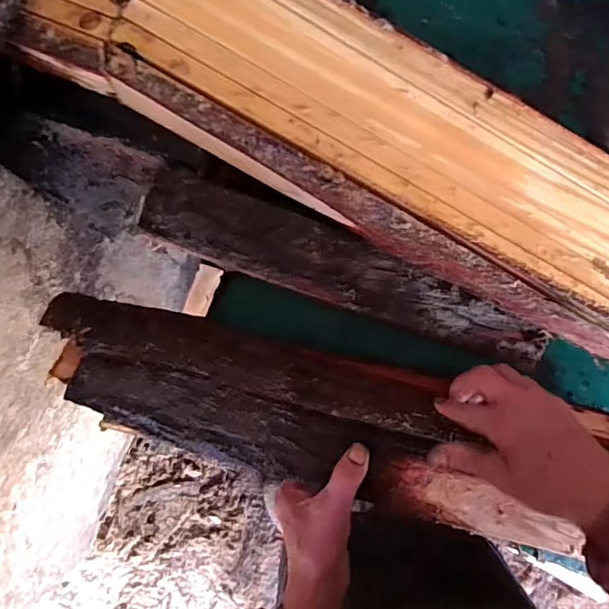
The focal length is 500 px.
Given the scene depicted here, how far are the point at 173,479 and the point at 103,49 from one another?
1058 millimetres

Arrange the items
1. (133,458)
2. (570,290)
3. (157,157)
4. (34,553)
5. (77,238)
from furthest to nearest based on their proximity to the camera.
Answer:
1. (133,458)
2. (34,553)
3. (77,238)
4. (157,157)
5. (570,290)

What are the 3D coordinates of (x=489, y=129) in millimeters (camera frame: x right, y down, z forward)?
(167, -157, 449)

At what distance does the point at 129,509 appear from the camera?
120.5 cm

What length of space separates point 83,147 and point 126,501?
94.3 centimetres

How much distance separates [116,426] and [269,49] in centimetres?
36.0

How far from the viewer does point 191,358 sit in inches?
17.86

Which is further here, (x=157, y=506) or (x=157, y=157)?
(x=157, y=506)

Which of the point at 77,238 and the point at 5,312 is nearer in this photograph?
the point at 5,312

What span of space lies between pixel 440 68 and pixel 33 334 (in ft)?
1.809

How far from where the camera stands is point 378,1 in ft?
1.798

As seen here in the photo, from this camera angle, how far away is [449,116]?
449mm

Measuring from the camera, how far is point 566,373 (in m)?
0.511

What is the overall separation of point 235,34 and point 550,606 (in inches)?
56.64

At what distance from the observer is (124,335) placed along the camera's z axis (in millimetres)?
459

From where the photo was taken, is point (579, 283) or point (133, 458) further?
point (133, 458)

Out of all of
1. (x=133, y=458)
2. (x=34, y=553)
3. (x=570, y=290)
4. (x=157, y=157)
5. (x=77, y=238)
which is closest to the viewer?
(x=570, y=290)

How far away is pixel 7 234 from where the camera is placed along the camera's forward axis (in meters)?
0.506

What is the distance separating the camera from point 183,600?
1.240m

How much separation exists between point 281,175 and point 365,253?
0.371ft

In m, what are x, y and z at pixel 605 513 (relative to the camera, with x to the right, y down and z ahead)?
(0.204, 0.142, 0.330)

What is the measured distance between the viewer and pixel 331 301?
49.2 centimetres

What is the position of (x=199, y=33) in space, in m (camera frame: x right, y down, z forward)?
(-0.091, -0.236, 0.442)
